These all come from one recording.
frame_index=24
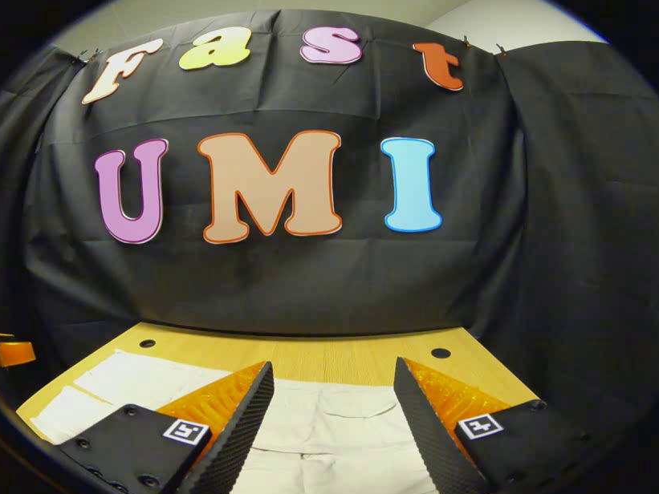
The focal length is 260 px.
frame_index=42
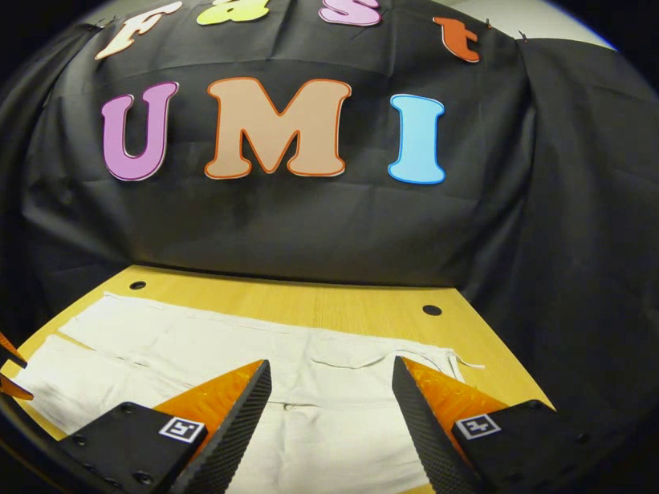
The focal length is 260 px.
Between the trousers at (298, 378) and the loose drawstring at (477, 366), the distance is 33.0 centimeters.
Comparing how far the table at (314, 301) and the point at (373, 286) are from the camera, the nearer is the table at (314, 301).
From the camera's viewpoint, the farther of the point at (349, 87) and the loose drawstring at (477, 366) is the point at (349, 87).
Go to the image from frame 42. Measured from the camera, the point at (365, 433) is 25.0 centimeters away.
